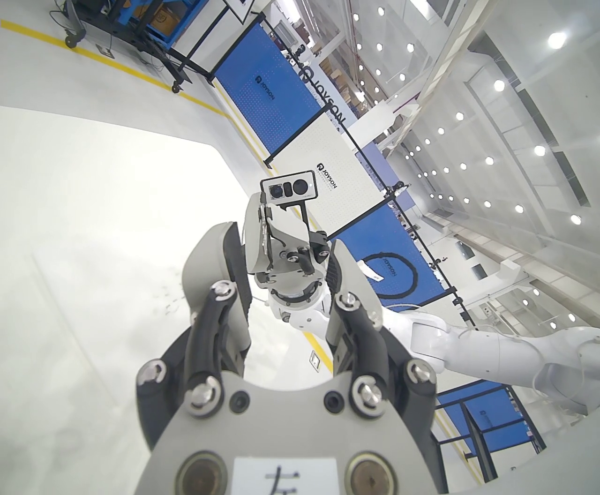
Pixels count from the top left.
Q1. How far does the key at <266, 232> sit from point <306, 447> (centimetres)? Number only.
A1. 12.8

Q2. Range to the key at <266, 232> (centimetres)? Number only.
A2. 16.3

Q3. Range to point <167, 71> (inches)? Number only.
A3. 90.5

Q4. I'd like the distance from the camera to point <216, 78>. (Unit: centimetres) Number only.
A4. 307.0

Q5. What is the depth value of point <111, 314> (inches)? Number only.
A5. 10.6

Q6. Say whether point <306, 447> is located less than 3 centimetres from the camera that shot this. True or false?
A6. false

